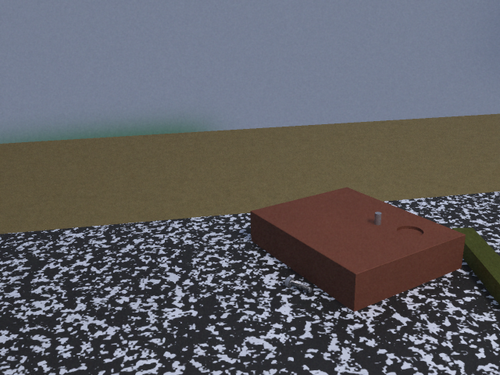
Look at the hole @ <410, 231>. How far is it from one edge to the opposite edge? 0.030 metres
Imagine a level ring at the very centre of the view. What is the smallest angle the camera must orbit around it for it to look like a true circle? 71°
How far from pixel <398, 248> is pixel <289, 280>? 0.123 metres
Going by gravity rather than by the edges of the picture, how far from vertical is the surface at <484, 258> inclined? 89°
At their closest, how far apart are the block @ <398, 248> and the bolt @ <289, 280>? 0.014 metres
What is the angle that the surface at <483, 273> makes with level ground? 89°
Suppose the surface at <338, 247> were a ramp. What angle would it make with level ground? 0°
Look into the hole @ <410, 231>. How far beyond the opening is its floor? 0.004 metres
